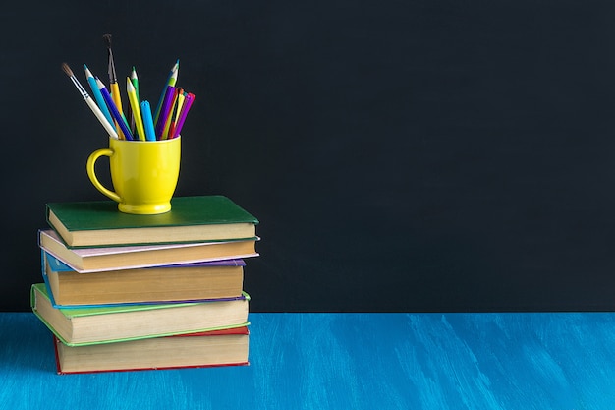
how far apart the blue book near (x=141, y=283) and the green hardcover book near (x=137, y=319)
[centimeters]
Somewhere around 3.9 centimeters.
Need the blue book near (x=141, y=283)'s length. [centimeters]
Roughly 21.1 centimeters.
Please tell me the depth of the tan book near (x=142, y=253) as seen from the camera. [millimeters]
Roughly 1399 millimeters.
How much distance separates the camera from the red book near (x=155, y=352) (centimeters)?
About 143.0 centimeters from the camera.
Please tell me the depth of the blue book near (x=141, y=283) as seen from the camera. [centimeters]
Looks like 141.1 centimeters.
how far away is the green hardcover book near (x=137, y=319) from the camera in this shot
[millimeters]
1411 millimeters.
